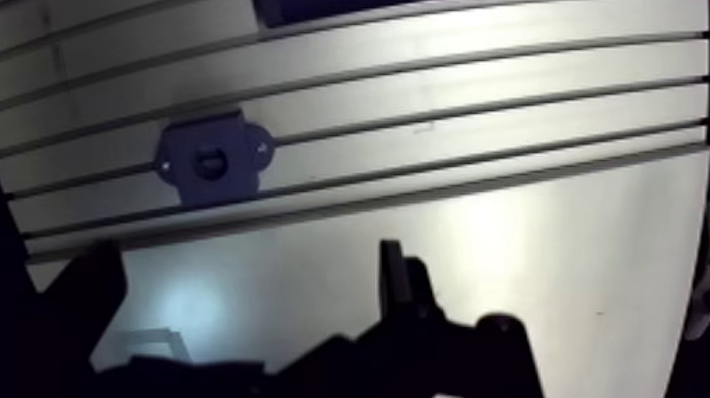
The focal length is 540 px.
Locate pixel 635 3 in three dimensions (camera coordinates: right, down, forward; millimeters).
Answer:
(282, -194, 453)

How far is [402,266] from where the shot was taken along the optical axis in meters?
0.146

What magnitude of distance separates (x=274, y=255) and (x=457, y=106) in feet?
0.763

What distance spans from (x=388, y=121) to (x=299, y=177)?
0.100 m

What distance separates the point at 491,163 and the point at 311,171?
0.579ft

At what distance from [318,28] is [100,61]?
0.210m

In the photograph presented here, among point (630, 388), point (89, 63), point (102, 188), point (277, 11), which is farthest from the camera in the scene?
point (630, 388)

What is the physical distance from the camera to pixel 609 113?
50.0 centimetres

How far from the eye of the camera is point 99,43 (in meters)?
0.445

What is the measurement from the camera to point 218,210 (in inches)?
20.56

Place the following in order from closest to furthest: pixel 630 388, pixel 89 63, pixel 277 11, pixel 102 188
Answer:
1. pixel 277 11
2. pixel 89 63
3. pixel 102 188
4. pixel 630 388

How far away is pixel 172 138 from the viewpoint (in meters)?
0.464

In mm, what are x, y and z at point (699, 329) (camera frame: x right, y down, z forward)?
(475, 180, 606)

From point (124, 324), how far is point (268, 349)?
17.1cm

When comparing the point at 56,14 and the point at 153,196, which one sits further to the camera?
the point at 153,196

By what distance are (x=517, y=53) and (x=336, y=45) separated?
0.563 feet

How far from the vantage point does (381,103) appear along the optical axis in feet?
1.597

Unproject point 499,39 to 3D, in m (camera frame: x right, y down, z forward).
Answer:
(0.134, -0.147, 0.466)

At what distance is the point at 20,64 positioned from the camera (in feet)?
1.460

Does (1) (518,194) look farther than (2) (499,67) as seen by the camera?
Yes

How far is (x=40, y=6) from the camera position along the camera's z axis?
0.424m

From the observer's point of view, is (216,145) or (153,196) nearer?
(216,145)

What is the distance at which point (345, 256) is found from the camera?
53.7 centimetres
